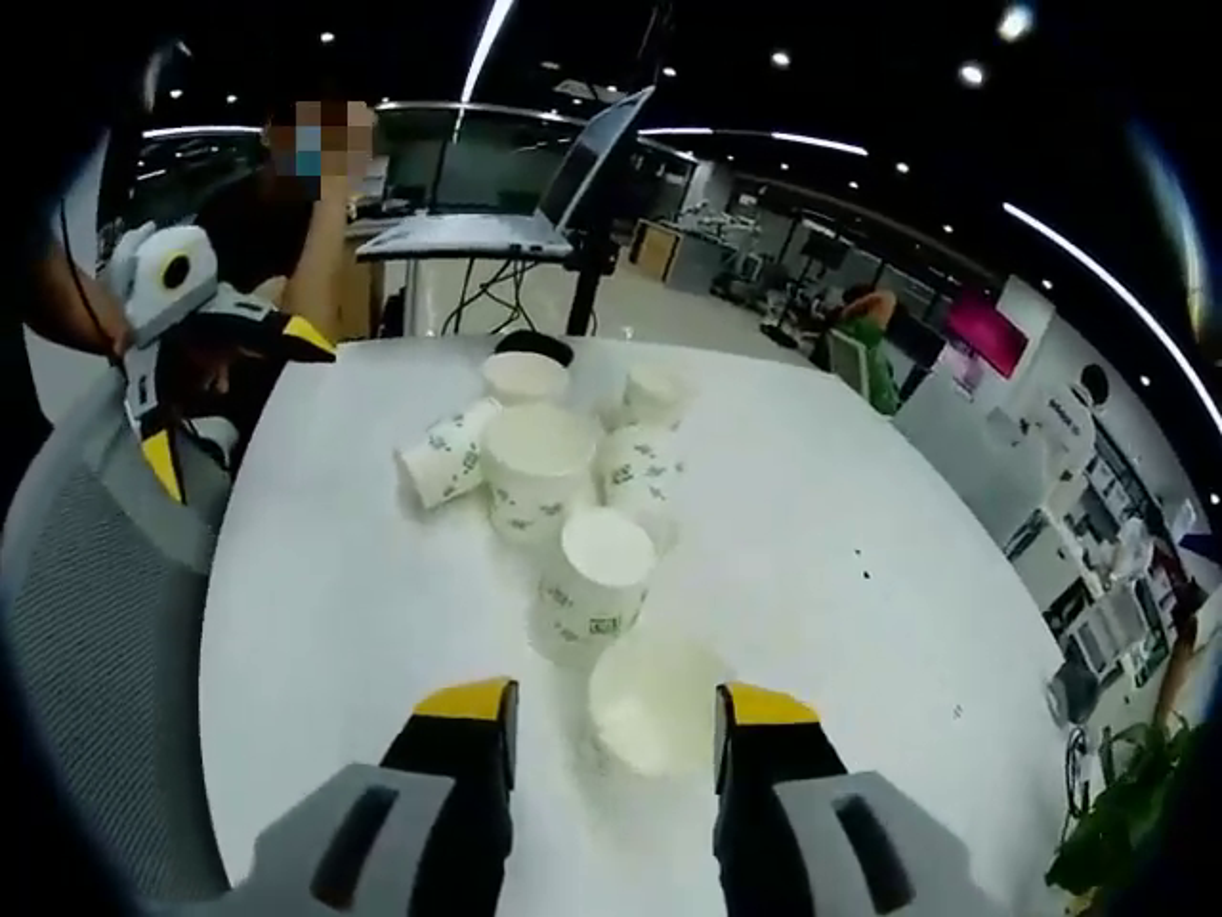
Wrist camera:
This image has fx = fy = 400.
- farther one between the laptop located at column 531, row 237 and the cup located at column 537, row 457: the laptop
- the cup located at column 537, row 457 width across: 7 cm
- true length of the cup located at column 537, row 457: 10 cm
- distance the laptop located at column 531, row 237 to the cup located at column 537, row 457: 36 cm
